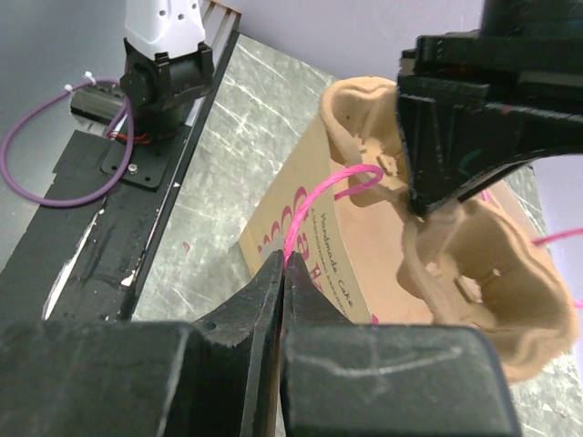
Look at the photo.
closer to camera (pixel <504, 133> vs pixel <86, 133>) = pixel <504, 133>
pixel <425, 81> distance from lens = 16.1 cm
pixel <201, 32> z distance from camera = 36.0 cm
deeper object, pixel <95, 55> vs pixel <89, 260> = pixel <95, 55>
